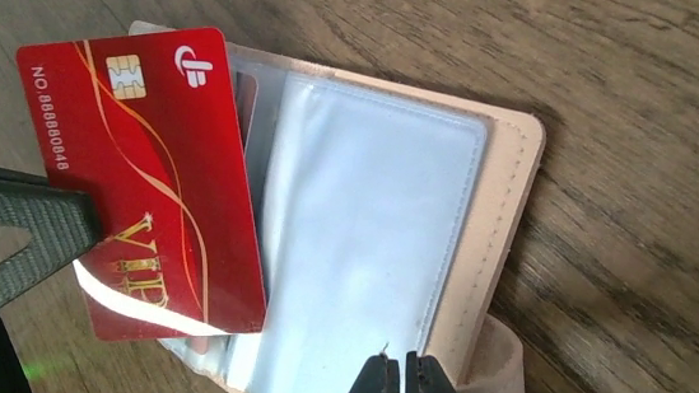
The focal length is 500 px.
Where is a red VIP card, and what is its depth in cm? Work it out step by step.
Location: (134, 113)
Opposite edges: (119, 38), (166, 336)
Span in pixels = √((166 - 119)² + (336 - 38)²) = 302 px
Actual span ≈ 8.3 cm
Depth = focal length · actual span / span in pixels = 500 · 8.3 / 302 = 13.7 cm
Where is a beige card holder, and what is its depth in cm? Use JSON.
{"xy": [479, 352], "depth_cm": 10.6}
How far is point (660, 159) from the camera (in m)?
0.089
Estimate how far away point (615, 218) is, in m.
0.093
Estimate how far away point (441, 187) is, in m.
0.109
